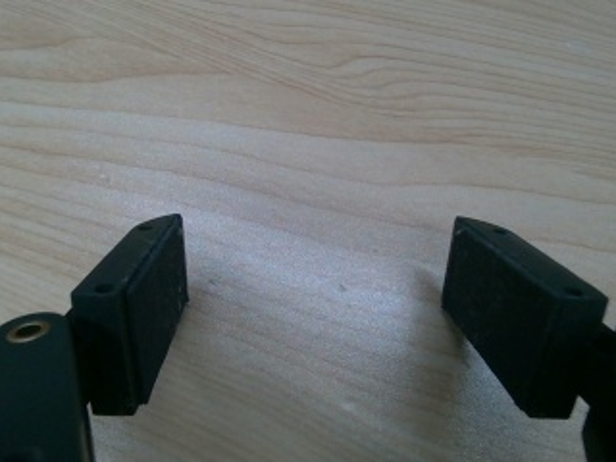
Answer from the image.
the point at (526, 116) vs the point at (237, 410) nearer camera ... the point at (237, 410)
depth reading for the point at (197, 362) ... 9.6 cm
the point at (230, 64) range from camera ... 14.4 cm
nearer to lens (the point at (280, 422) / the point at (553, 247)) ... the point at (280, 422)
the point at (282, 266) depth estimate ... 10.9 cm
